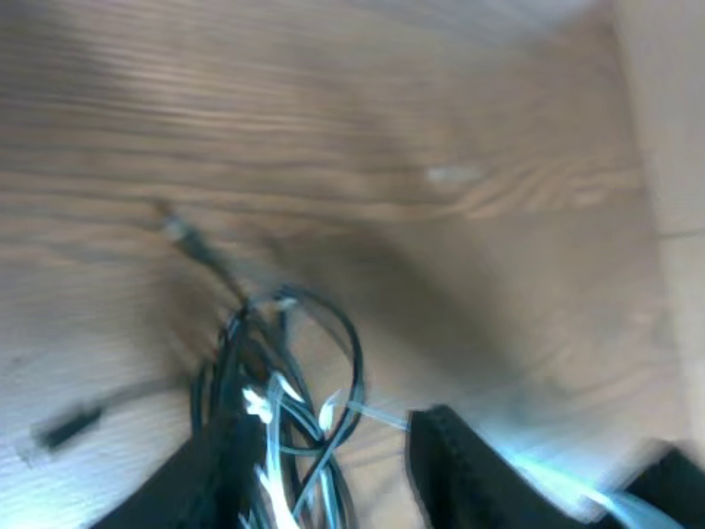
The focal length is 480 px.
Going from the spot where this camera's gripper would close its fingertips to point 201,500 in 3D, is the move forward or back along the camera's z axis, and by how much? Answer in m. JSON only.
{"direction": "back", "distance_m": 0.026}

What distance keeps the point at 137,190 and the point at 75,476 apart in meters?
0.155

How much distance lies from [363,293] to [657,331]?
0.602m

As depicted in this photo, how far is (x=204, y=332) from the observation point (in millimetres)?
286

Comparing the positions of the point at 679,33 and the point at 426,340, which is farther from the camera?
the point at 679,33

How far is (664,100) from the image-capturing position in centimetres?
77.2

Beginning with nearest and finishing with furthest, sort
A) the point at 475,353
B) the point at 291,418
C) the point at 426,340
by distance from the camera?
the point at 291,418 < the point at 426,340 < the point at 475,353

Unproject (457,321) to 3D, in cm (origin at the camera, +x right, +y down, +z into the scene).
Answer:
(9.6, 5.2, 44.1)

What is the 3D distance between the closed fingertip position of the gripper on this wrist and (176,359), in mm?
204

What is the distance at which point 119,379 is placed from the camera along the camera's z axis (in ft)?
0.826

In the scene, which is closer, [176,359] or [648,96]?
[176,359]

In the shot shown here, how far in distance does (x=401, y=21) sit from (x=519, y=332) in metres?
0.328

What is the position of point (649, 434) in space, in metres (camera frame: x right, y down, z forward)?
(0.419, 0.240, 0.683)

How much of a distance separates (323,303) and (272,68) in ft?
0.571

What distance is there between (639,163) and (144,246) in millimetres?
799

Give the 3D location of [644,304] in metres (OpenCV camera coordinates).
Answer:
(0.437, 0.061, 0.728)

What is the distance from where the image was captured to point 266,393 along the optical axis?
294 mm

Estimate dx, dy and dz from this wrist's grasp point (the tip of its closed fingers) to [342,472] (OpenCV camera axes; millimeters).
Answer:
(-2, 114, 244)

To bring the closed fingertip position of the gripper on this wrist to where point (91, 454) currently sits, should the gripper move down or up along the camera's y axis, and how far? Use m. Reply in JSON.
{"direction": "down", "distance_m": 0.064}

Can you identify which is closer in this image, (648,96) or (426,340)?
(426,340)

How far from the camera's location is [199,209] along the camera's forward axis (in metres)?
0.293

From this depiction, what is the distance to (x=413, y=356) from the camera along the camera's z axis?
1.306 ft

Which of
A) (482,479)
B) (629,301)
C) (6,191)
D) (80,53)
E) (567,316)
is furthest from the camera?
(629,301)

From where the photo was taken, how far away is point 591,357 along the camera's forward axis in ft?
1.959

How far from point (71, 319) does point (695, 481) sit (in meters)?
0.289

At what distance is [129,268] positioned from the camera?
0.262 metres

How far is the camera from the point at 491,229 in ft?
1.622
